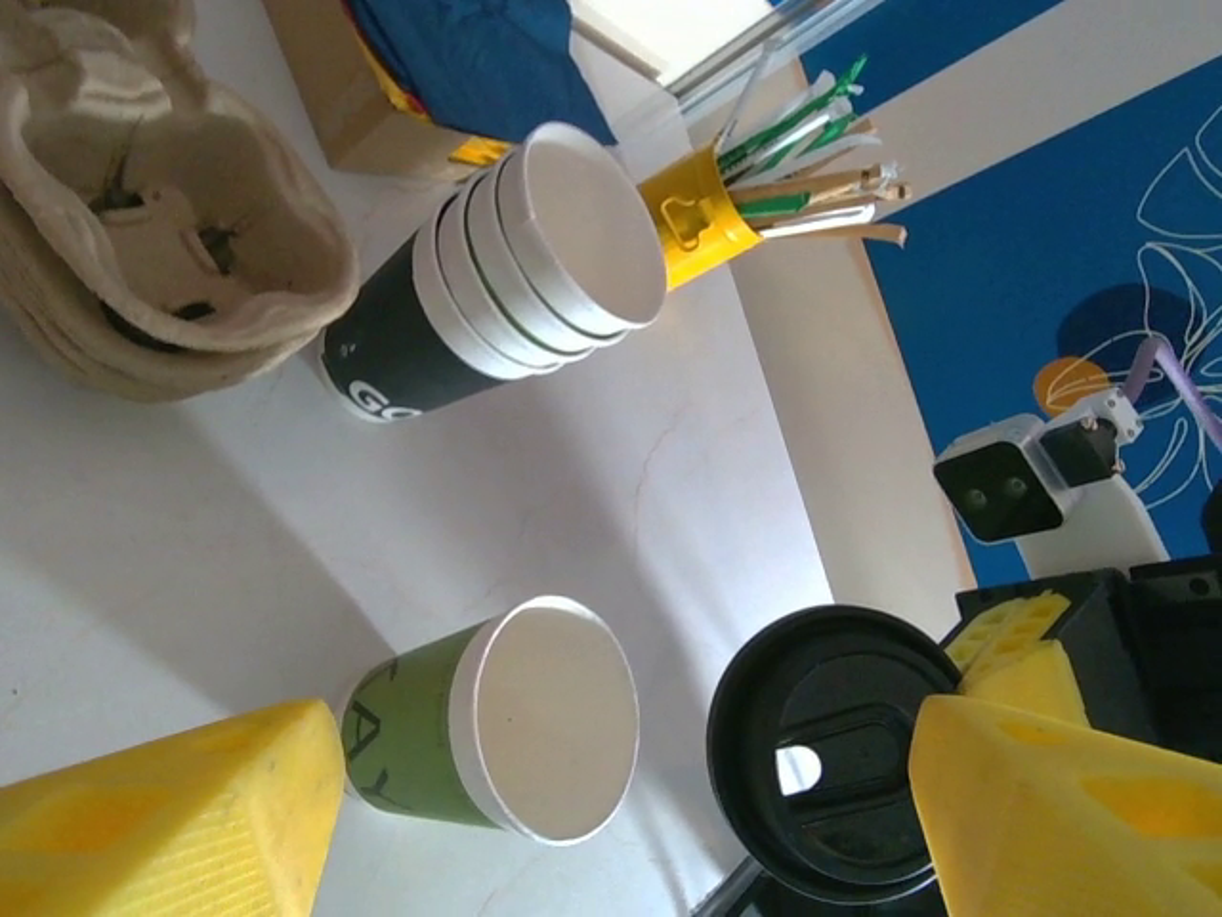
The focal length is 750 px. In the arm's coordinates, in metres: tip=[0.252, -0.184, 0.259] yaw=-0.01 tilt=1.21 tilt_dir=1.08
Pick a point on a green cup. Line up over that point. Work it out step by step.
Green cup: pixel (503, 725)
Spot straight below the gripper: (5, 834)
Error right in the image ≈ 0.117 m
Error up in the image ≈ 0.038 m
Image right, in the arm's axes = (cos(yaw), sin(yaw)) = (cos(-0.01), sin(-0.01)) = (1.000, -0.010)
Image up, in the arm's axes = (-sin(yaw), cos(yaw)) = (0.010, 1.000)
Move = error right × image right + error up × image up = 0.117 × (1.000, -0.010) + 0.038 × (0.010, 1.000) = (0.117, 0.037) m
New position = tip + move = (0.252, -0.184) + (0.117, 0.037) = (0.369, -0.147) m
Distance to move = √(0.117² + 0.037²) = 0.123 m
Lined up before moving (within 0.02 m)? 0.123 ≥ 0.02, so no
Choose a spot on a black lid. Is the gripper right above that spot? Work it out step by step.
Black lid: pixel (833, 682)
Spot straight below the gripper: (5, 834)
Error right in the image ≈ 0.145 m
Error up in the image ≈ 0.039 m
Image right, in the arm's axes = (cos(yaw), sin(yaw)) = (cos(-0.01), sin(-0.01)) = (1.000, -0.010)
Image up, in the arm's axes = (-sin(yaw), cos(yaw)) = (0.010, 1.000)
Move = error right × image right + error up × image up = 0.145 × (1.000, -0.010) + 0.039 × (0.010, 1.000) = (0.145, 0.038) m
New position = tip + move = (0.252, -0.184) + (0.145, 0.038) = (0.397, -0.146) m
Distance to move = √(0.145² + 0.038²) = 0.150 m
Lined up (within 0.02 m)? 0.150 ≥ 0.02, so no
